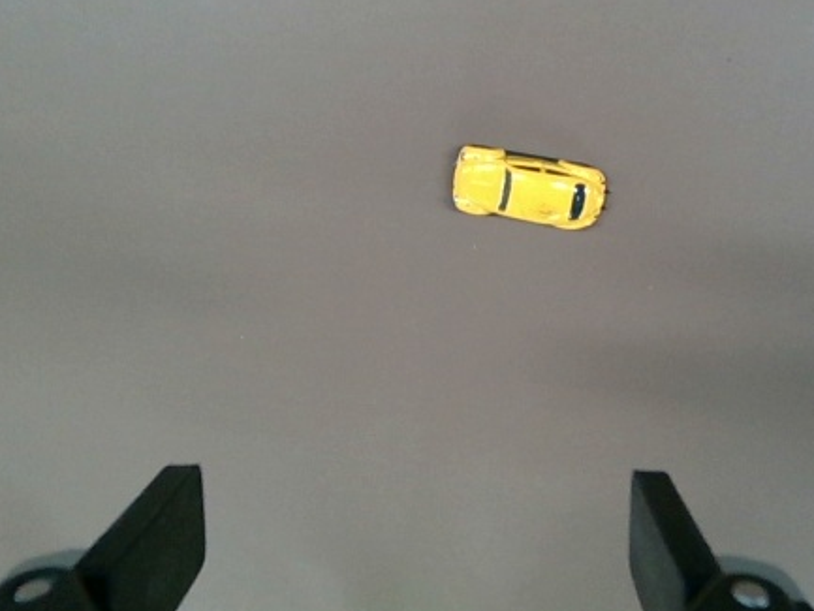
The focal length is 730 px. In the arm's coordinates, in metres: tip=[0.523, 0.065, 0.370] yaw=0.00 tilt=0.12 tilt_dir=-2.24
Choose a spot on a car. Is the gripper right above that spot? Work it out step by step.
Car: pixel (527, 190)
Where the gripper would land: (487, 200)
Error right in the picture ~ 0.027 m
Error up in the picture ~ 0.008 m
Picture right, in the arm's axes = (cos(yaw), sin(yaw)) = (cos(0.00), sin(0.00)) = (1.000, 0.000)
Picture up, in the arm's axes = (-sin(yaw), cos(yaw)) = (0.000, 1.000)
Move = error right * picture right + error up * picture up = 0.027 * (1.000, 0.000) + 0.008 * (0.000, 1.000) = (0.027, 0.008) m
Goal = tip + move = (0.523, 0.065) + (0.027, 0.008) = (0.550, 0.073) m
Distance to move = sqrt(0.027**2 + 0.008**2) = 0.028 m
Lined up (within 0.02 m)? 0.028 >= 0.02, so no
